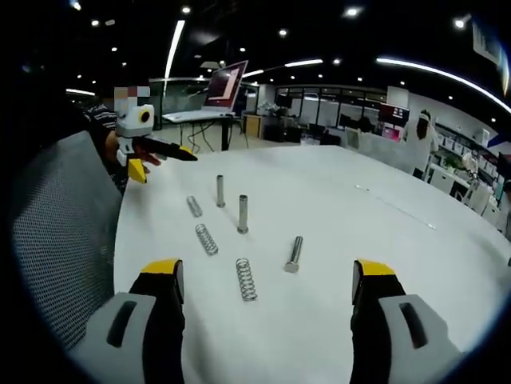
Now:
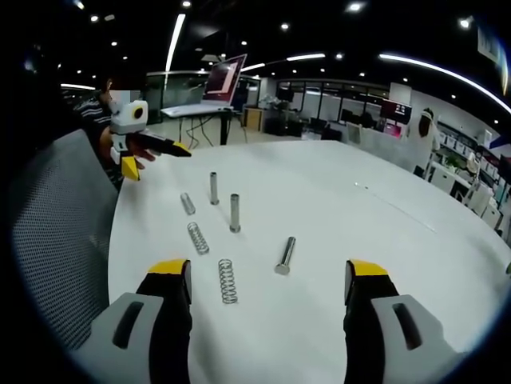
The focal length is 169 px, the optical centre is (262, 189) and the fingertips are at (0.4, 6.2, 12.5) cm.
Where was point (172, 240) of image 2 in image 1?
[179, 241]
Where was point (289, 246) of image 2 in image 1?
[297, 245]
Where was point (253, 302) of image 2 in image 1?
[262, 301]
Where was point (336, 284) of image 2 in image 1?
[343, 283]
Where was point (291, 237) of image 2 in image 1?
[298, 236]
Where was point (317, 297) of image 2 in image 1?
[325, 294]
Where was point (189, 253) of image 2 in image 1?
[198, 254]
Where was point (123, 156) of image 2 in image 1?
[130, 158]
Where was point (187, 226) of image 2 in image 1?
[195, 227]
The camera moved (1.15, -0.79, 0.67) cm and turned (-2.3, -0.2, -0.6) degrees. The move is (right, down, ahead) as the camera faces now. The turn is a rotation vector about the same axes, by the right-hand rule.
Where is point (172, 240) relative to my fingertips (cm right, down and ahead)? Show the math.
Match in image 1: (179, 241)
Lens distortion: too large to triangulate
Depth by eye ≈ 20.8 cm
Right of the camera ≈ -12.8 cm
Down from the camera ≈ 7.2 cm
From the fingertips = (right, down, depth) − fingertips = (-12.8, 7.2, 20.8) − (0.4, 6.2, 12.5) = (-13.2, 1.0, 8.3) cm
Between the fingers? no
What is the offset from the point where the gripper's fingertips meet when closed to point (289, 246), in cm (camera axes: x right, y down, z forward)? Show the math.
Match in image 1: (297, 245)
Lens distortion: small
With the camera's turn undone = (297, 245) rotated by (2.3, 0.2, 0.6) degrees = (297, 238)
Disparity in x = 297 − 289 = 8 px, too small to triangulate
Depth by eye ≈ 21.8 cm
Right of the camera ≈ 3.8 cm
Down from the camera ≈ 7.7 cm
From the fingertips = (right, down, depth) − fingertips = (3.8, 7.7, 21.8) − (0.4, 6.2, 12.5) = (3.4, 1.5, 9.3) cm
Between the fingers? no
